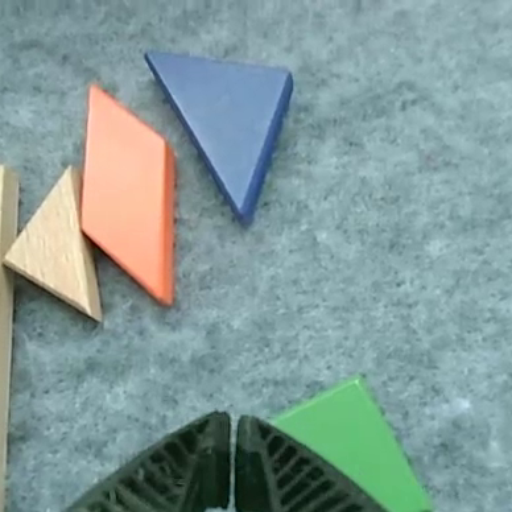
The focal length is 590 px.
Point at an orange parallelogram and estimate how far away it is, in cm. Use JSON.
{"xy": [128, 165], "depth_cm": 17.1}
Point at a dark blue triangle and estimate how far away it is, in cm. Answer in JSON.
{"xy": [231, 104], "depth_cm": 17.0}
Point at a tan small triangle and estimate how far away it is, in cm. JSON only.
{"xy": [49, 251], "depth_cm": 16.6}
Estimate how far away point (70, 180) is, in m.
0.17
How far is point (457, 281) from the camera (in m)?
0.16
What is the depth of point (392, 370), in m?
0.15
